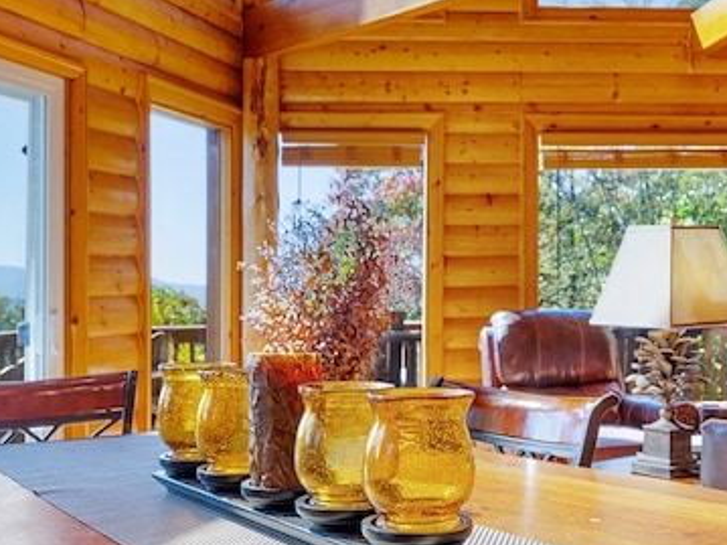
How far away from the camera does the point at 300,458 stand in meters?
1.05

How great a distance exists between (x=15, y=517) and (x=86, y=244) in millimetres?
3115

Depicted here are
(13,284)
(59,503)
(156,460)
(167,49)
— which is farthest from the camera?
(167,49)

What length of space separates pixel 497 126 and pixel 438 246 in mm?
815

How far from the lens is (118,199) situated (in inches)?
178

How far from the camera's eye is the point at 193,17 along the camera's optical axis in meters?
5.21

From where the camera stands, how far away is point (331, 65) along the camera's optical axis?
582 centimetres

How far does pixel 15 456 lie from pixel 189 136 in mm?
3756

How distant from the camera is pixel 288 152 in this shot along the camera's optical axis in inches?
227

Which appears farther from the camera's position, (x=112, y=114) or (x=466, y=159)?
(x=466, y=159)

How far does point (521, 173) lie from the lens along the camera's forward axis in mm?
5813

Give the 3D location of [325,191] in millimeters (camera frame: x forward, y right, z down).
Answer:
(5763, -224, -482)

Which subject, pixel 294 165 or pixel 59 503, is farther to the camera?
pixel 294 165

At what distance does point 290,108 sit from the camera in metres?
5.82

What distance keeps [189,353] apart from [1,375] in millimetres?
1420

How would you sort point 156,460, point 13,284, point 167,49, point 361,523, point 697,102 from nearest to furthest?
point 361,523, point 156,460, point 13,284, point 167,49, point 697,102

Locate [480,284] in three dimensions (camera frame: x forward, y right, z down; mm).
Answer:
(5787, 720, 75)

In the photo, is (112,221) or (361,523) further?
(112,221)

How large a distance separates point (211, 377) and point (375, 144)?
4579mm

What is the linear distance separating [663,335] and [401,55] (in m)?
3.33

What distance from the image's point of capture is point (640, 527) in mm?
1103

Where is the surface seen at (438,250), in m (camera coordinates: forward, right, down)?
(5.76, 0.46, -0.13)

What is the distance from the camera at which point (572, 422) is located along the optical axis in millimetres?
1685
